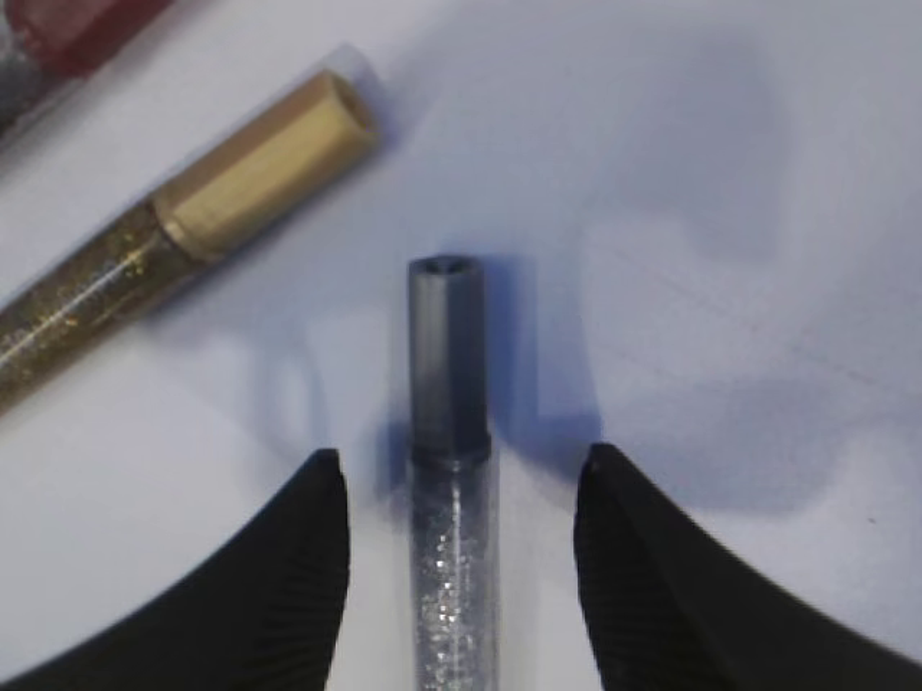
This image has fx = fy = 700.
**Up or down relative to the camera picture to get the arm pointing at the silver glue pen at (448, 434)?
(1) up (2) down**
1

